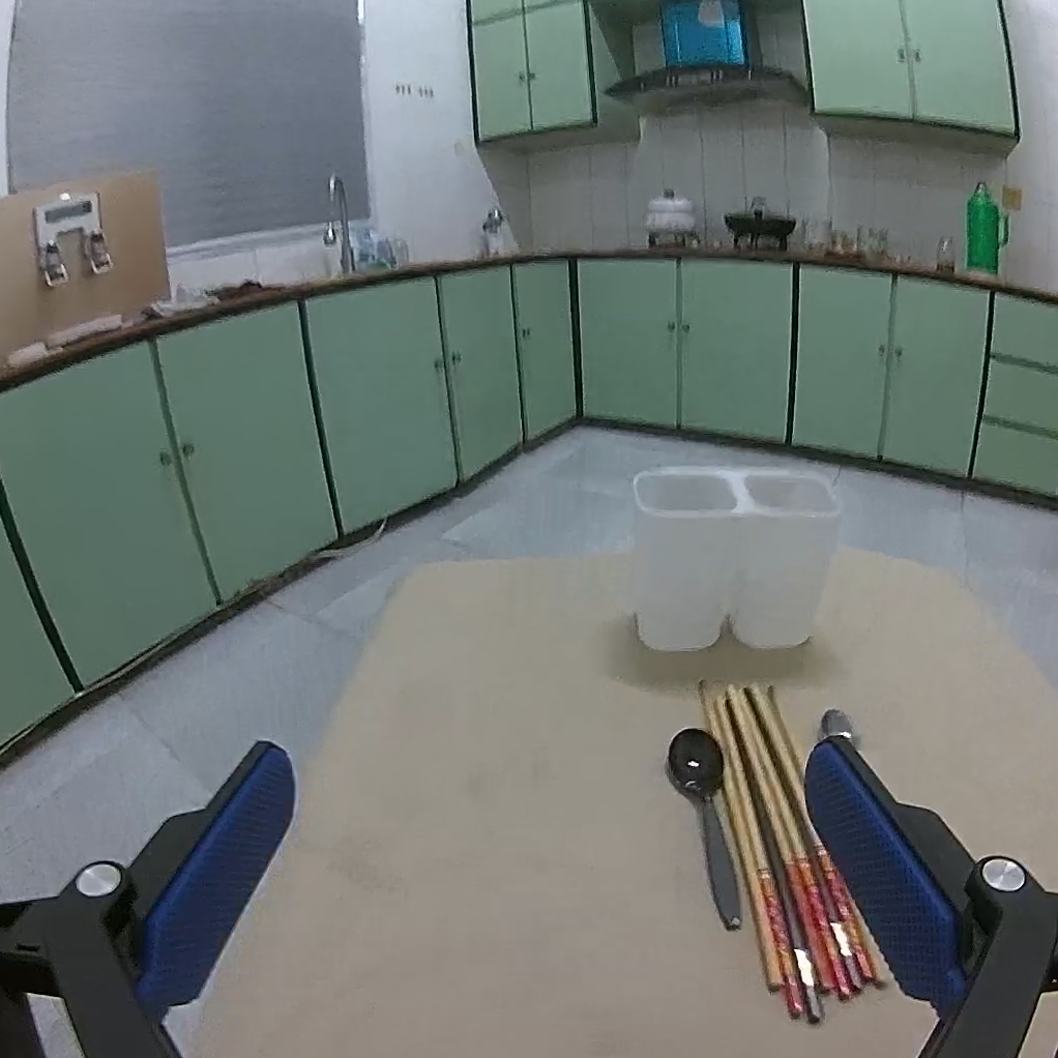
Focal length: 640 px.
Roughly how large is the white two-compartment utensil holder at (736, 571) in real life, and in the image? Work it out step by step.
Actual size ≈ 13.1 cm
Opposite edges: (736, 469), (736, 638)
Size in pixels = 638 - 469 = 169 px
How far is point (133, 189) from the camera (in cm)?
114.1
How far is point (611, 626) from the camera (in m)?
0.51
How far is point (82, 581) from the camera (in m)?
1.12
